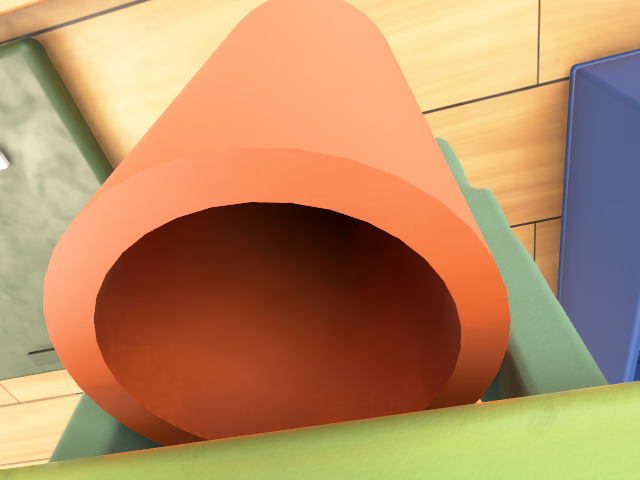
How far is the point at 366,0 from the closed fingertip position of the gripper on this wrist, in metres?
0.20

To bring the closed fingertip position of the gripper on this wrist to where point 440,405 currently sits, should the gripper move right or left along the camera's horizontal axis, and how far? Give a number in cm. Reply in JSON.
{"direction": "right", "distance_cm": 1.7}

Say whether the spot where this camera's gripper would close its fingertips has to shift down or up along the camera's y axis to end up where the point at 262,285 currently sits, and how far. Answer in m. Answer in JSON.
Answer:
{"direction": "down", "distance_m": 0.029}

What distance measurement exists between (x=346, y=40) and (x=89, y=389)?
2.97 inches

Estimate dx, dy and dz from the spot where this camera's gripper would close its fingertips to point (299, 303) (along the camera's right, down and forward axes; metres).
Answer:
(-0.006, 0.033, -0.042)

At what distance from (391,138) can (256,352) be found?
2.15 inches

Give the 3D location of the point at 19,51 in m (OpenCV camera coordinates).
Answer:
(-0.195, -0.122, 0.292)

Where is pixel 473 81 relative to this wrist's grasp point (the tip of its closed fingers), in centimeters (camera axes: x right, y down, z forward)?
(10.8, -9.4, 17.6)

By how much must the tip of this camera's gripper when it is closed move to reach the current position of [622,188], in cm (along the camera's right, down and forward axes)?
(18.4, -1.3, 13.1)

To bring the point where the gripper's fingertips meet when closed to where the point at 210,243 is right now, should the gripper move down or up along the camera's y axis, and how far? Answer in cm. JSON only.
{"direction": "down", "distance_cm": 1.9}

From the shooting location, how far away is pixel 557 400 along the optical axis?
45 millimetres

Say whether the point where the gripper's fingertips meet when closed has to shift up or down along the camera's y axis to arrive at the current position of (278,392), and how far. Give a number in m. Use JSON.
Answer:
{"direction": "down", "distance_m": 0.047}

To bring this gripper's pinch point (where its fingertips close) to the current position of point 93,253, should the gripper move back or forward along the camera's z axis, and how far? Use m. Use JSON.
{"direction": "back", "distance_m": 0.094}

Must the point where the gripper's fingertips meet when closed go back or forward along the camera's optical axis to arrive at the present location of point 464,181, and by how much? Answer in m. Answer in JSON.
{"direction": "back", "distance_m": 0.040}

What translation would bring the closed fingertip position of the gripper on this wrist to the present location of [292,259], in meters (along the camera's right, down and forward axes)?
(-0.008, 0.024, -0.029)

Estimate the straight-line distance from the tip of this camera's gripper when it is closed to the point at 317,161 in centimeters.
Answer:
10.2

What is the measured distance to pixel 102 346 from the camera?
0.200ft

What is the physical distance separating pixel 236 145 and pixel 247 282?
2.52 inches

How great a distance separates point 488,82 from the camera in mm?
321

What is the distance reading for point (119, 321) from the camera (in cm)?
6.6
